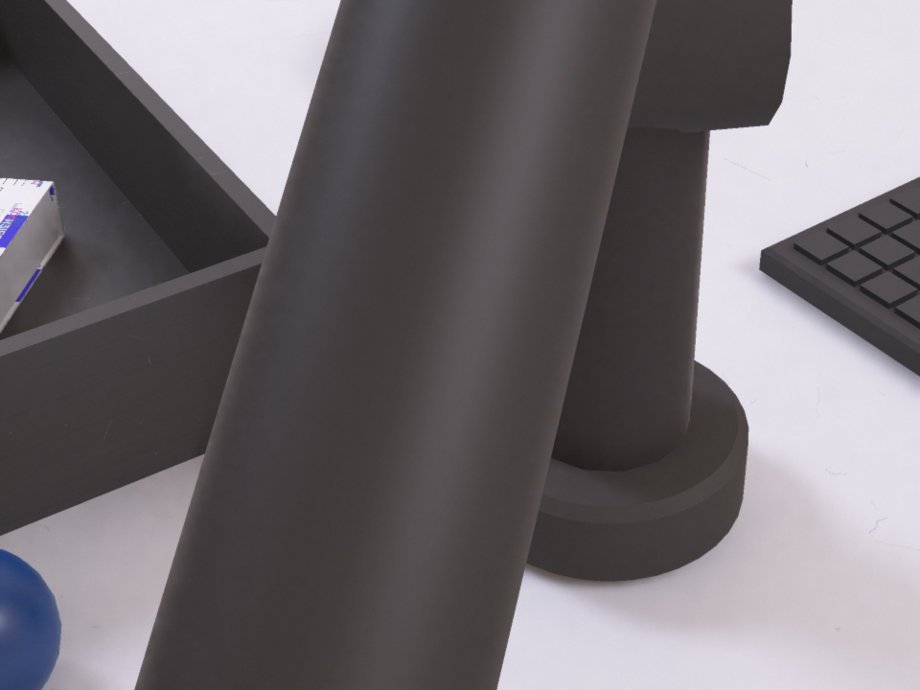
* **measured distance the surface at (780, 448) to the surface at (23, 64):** 46.1cm
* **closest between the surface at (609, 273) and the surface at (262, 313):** The surface at (262, 313)
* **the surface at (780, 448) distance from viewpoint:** 60.1cm
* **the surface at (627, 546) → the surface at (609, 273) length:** 9.9cm
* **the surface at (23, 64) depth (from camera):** 84.1cm
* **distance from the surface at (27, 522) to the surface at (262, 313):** 34.0cm
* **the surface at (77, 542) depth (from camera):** 57.5cm
